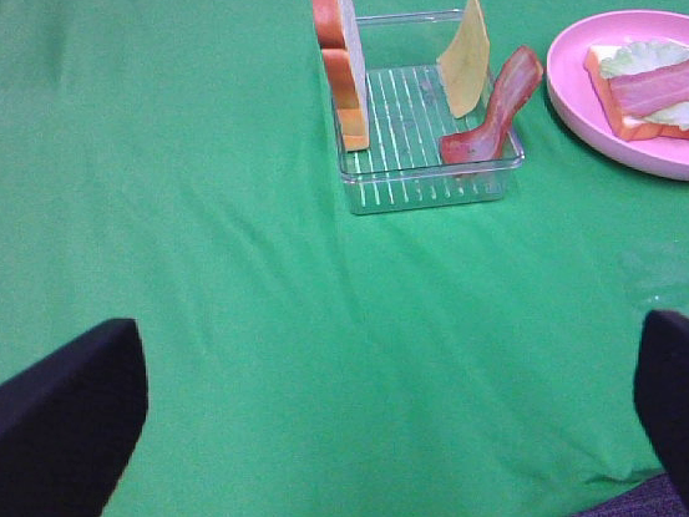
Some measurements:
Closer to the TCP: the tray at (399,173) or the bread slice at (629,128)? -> That would be the tray.
